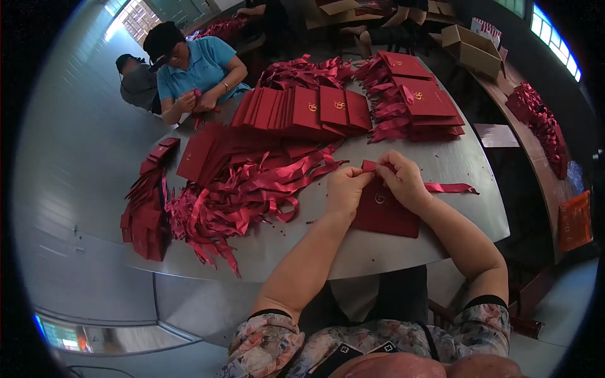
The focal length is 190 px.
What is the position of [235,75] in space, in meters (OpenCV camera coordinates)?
(-0.347, -0.582, 0.714)

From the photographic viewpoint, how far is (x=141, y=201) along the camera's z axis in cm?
57.6

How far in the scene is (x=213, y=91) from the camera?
2.237 ft

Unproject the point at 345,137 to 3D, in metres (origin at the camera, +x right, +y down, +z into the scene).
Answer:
(0.088, -0.156, 0.461)

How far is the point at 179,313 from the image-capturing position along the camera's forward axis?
1.29 m

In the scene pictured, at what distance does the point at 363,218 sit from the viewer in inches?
15.52

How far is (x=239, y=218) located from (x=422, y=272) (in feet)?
1.62

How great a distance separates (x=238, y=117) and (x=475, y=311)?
2.123 ft

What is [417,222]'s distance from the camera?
0.34 m

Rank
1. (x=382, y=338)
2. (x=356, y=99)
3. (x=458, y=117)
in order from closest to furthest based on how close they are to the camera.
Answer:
1. (x=382, y=338)
2. (x=458, y=117)
3. (x=356, y=99)

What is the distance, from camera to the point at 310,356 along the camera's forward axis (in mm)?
211

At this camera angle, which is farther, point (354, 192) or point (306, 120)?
point (306, 120)

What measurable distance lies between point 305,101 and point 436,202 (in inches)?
14.88

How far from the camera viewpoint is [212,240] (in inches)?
18.57

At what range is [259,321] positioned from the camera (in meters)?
0.25

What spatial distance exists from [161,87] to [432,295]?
1950mm

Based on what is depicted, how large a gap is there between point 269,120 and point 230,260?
35.5 centimetres

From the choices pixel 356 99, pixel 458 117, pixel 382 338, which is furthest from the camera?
pixel 356 99

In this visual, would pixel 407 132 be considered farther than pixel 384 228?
Yes

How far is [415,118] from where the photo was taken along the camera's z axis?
0.39 m

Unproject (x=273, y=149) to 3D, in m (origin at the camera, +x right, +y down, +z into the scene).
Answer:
(-0.092, -0.128, 0.477)

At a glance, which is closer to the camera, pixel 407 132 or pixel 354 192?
pixel 354 192

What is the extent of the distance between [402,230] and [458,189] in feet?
0.57
